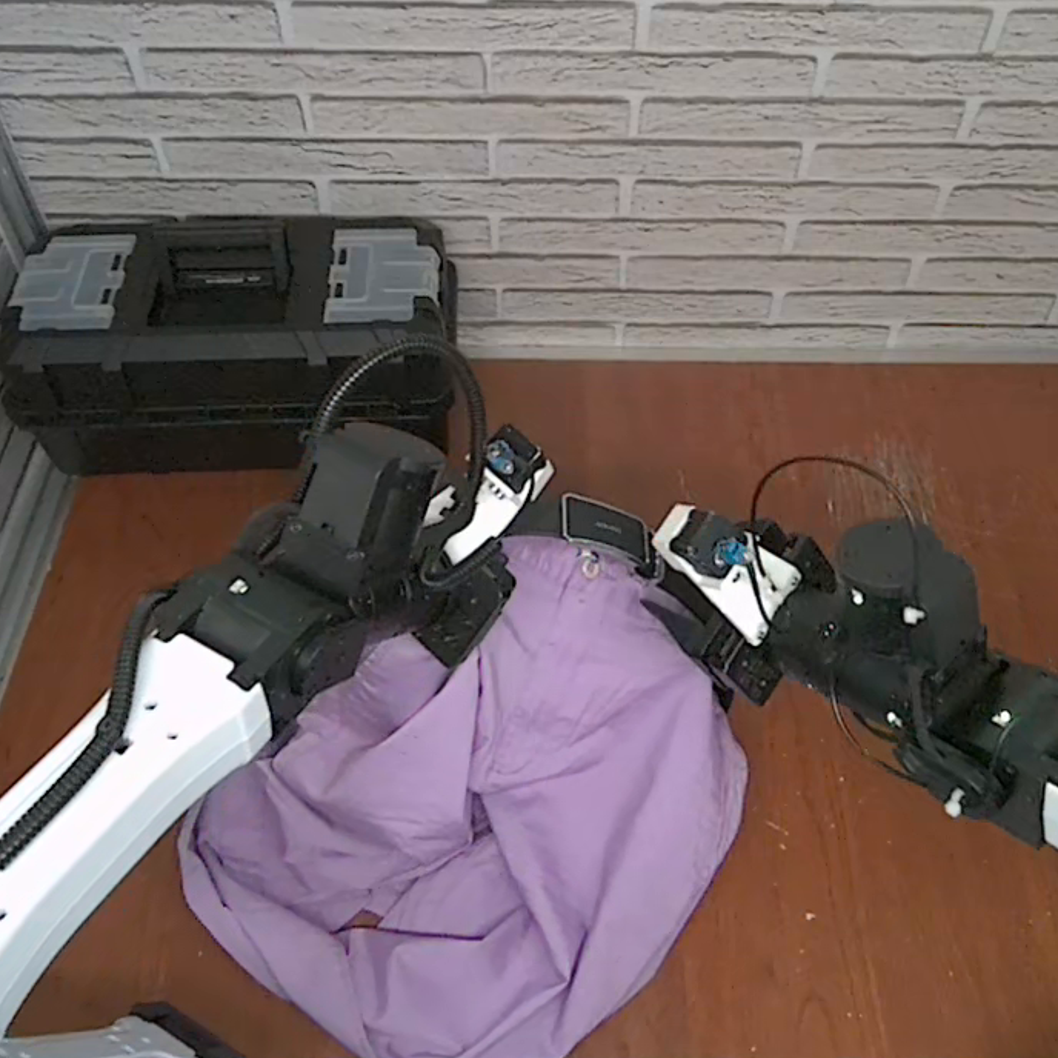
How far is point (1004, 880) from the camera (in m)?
0.877
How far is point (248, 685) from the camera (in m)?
0.509
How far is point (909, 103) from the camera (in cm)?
103.6
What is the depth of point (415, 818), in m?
0.772
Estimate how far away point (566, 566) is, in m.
0.818
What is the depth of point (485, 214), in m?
1.142
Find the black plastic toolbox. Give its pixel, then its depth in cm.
(123, 348), 99.8 cm
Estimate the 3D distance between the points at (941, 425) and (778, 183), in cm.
30.8
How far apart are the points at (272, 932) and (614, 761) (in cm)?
27.4
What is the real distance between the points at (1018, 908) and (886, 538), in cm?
43.3
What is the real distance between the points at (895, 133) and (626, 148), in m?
0.258
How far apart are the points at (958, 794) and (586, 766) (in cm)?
33.3
